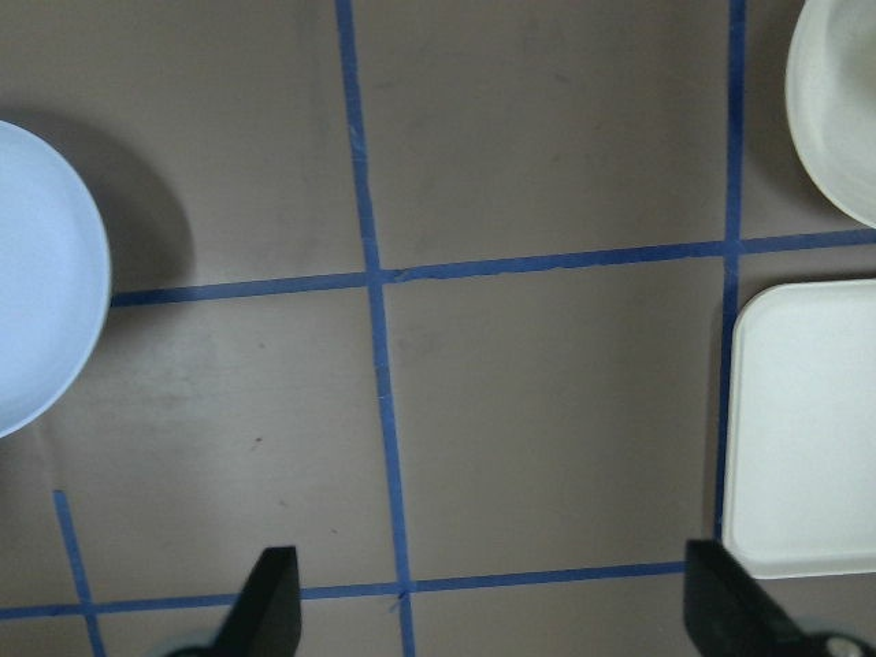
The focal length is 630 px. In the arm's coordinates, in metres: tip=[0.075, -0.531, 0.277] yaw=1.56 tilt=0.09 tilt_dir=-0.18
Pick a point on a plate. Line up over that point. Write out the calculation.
Plate: at (801, 438)
Where the gripper would land: (465, 337)
Error right in the picture ≈ 0.241 m
Error up in the picture ≈ -0.078 m
Picture right, in the arm's axes = (cos(yaw), sin(yaw)) = (cos(1.56), sin(1.56)) = (0.011, 1.000)
Picture up, in the arm's axes = (-sin(yaw), cos(yaw)) = (-1.000, 0.011)
Move = error right · picture right + error up · picture up = 0.241 · (0.011, 1.000) + (-0.078) · (-1.000, 0.011) = (0.081, 0.240) m
Goal = tip + move = (0.075, -0.531) + (0.081, 0.240) = (0.156, -0.291) m
Length of the move = √(0.081² + 0.240²) = 0.253 m
Lined up before moving (within 0.02 m)? 0.253 ≥ 0.02, so no
